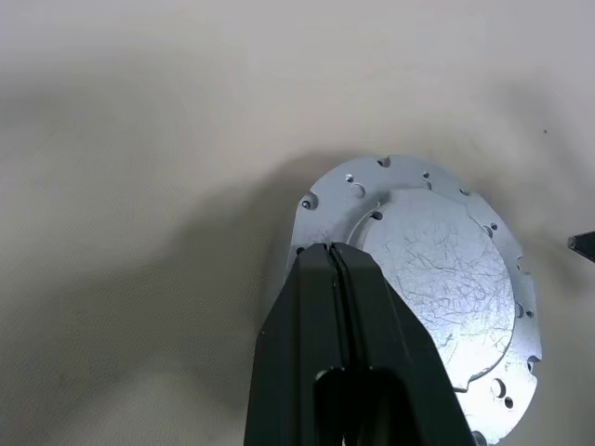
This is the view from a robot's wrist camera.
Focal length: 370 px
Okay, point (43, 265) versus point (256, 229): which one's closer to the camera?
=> Point (43, 265)
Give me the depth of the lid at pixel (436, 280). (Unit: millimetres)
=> 108 mm
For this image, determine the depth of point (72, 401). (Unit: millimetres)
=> 90 mm
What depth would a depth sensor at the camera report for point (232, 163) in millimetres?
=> 129 mm
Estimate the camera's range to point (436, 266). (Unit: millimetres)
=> 110 mm
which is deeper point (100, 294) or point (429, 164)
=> Point (429, 164)
